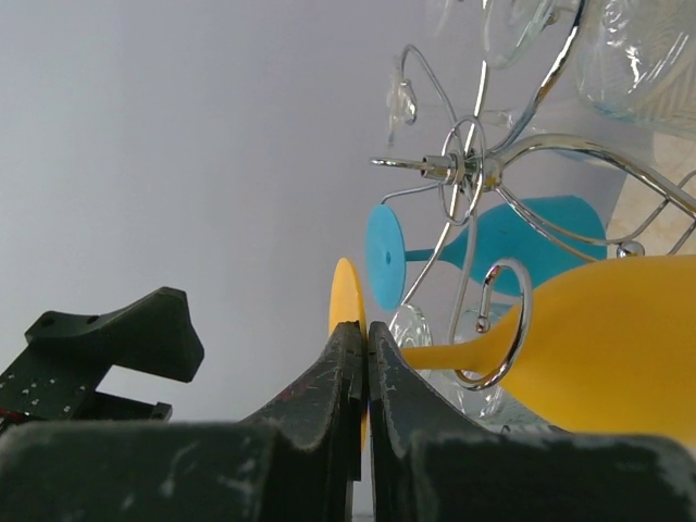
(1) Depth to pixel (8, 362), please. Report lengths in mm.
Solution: approximately 599 mm
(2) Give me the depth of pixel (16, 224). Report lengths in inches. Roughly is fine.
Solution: approximately 21 in
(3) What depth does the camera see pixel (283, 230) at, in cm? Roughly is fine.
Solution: approximately 58 cm
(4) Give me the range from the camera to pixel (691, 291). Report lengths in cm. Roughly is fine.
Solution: approximately 17 cm
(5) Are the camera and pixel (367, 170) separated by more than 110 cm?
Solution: no
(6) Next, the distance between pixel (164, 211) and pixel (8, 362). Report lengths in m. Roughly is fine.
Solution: approximately 0.28 m
